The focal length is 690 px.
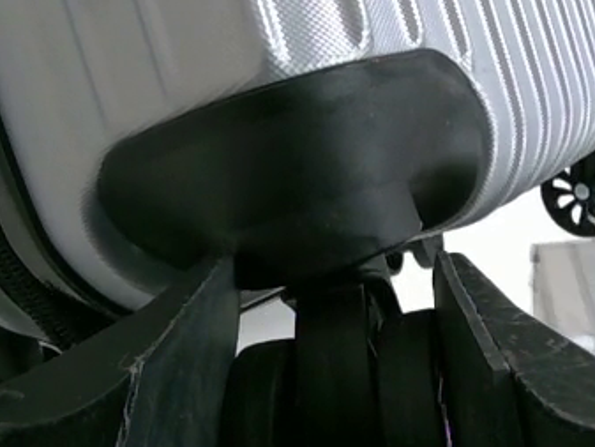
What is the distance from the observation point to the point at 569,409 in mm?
63

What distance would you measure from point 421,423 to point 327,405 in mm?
17

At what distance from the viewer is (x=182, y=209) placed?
141 mm

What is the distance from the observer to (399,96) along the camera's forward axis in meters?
0.139

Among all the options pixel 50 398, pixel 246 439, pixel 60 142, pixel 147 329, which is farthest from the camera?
pixel 60 142

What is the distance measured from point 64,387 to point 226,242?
0.065m

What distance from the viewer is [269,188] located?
135mm

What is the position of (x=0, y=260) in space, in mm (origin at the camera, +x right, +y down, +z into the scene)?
(-69, 8, 168)

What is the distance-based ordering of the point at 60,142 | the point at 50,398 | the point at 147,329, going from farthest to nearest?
the point at 60,142 > the point at 147,329 > the point at 50,398

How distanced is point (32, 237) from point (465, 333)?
10.5cm

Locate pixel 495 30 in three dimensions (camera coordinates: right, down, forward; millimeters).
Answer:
(53, -52, 175)

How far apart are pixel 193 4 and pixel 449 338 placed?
7.8 cm

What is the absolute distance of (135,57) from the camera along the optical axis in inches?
5.31

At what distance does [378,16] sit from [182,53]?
0.041m

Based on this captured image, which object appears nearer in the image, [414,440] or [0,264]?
[414,440]

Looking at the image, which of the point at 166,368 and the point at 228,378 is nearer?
the point at 166,368

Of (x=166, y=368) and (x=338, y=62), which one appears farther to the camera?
(x=338, y=62)

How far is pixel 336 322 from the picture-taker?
5.16 inches

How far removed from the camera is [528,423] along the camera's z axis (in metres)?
0.066

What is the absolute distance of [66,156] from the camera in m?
0.151

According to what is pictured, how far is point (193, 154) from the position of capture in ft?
0.441

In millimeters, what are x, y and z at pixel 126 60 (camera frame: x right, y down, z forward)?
(-33, -32, 136)

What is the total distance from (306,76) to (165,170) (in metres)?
0.034
